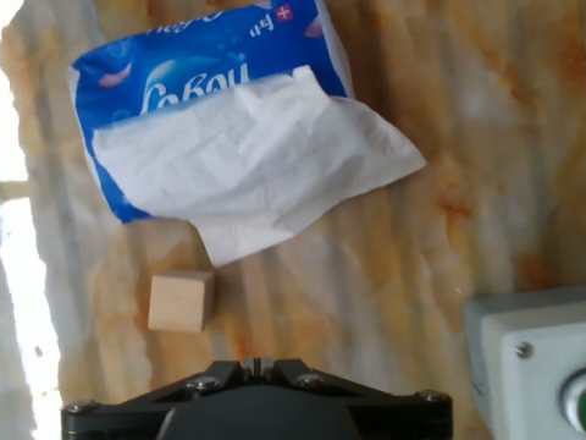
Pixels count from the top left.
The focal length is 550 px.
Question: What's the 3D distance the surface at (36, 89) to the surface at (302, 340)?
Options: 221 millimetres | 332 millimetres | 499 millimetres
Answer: 221 millimetres

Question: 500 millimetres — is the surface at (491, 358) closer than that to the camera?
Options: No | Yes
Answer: Yes

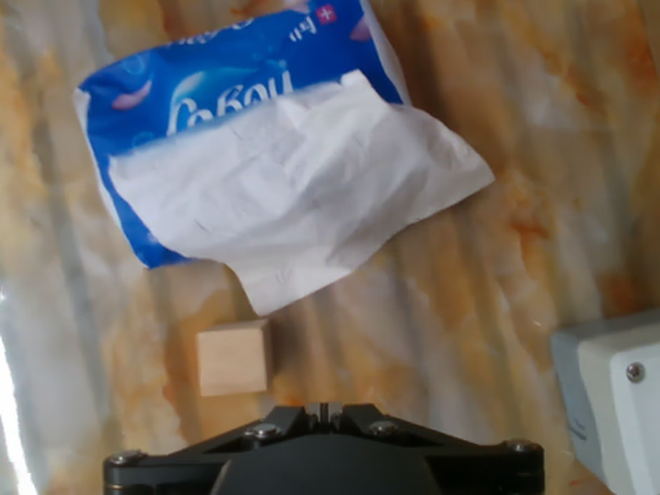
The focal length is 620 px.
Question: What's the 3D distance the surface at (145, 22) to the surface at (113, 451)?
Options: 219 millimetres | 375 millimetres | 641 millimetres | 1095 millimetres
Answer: 219 millimetres

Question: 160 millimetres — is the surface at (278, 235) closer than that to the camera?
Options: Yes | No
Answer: No

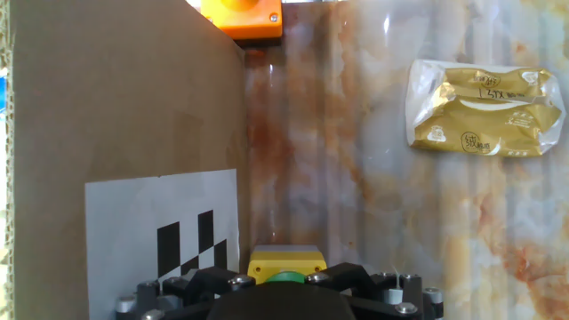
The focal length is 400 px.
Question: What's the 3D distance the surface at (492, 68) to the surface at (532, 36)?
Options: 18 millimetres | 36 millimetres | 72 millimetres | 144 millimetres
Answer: 72 millimetres

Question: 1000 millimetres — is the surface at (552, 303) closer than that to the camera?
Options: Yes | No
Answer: Yes

